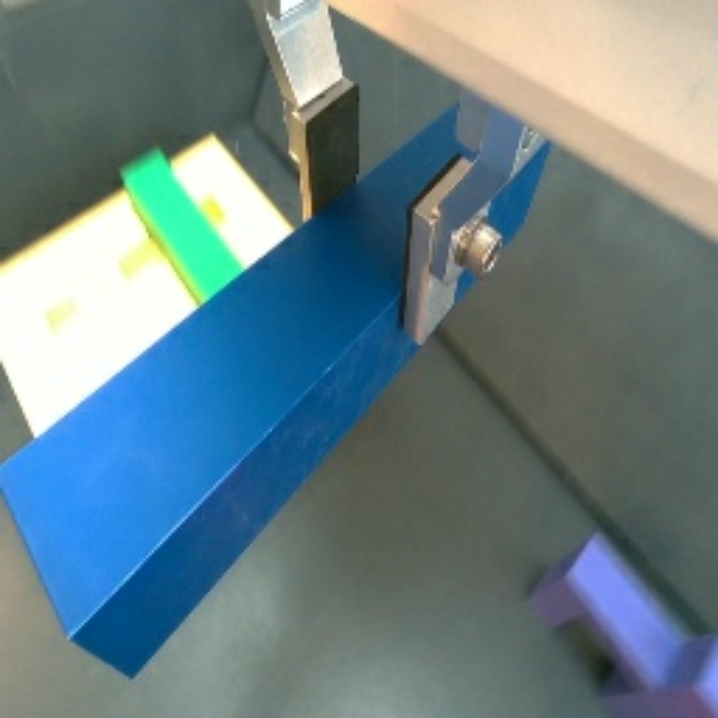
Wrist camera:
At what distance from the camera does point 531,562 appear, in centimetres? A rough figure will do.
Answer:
It's roughly 34 centimetres from the lens.
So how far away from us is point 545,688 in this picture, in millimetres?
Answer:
Maybe 306 millimetres.
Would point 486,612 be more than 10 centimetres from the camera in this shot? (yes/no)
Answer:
yes
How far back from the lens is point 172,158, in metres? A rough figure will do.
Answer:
Somewhere near 0.49 metres.
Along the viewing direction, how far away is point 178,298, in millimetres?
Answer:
I'd estimate 357 millimetres.
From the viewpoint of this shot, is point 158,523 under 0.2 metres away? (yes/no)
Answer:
yes
